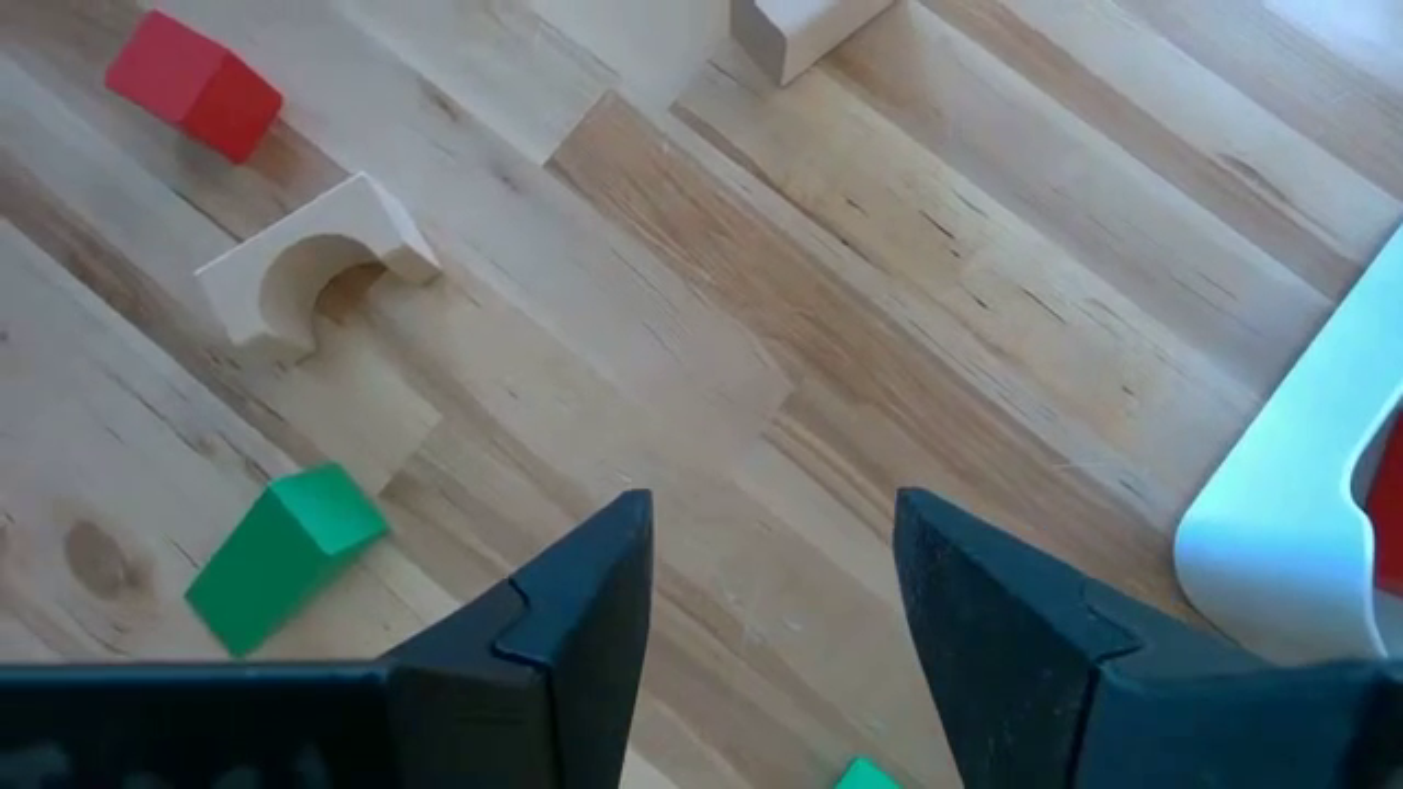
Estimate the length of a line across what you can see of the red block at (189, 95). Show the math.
Physical span ≈ 3.0 cm
Edge pixels: (173, 124), (220, 44)
Span in the image = √((220 - 173)² + (124 - 44)²) = 93 px
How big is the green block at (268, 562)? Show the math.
Physical span ≈ 6.5 cm
Edge pixels: (205, 620), (353, 484)
Span in the image = √((353 - 205)² + (620 - 484)²) = 201 px
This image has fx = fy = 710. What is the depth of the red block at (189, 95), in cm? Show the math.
Distance from the camera = focal length · physical span / span in the image = 710 · 3.0 / 93 = 22.9 cm
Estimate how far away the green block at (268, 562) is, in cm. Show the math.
Distance from the camera = focal length · physical span / span in the image = 710 · 6.5 / 201 = 23.0 cm
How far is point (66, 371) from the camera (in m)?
0.25
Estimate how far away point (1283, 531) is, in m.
0.19
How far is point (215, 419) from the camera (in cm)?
24.4
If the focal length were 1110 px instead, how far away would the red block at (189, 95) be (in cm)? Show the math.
Distance from the camera = focal length · physical span / span in the image = 1110 · 3.0 / 93 = 35.8 cm
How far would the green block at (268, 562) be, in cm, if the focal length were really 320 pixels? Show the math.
Distance from the camera = focal length · physical span / span in the image = 320 · 6.5 / 201 = 10.3 cm
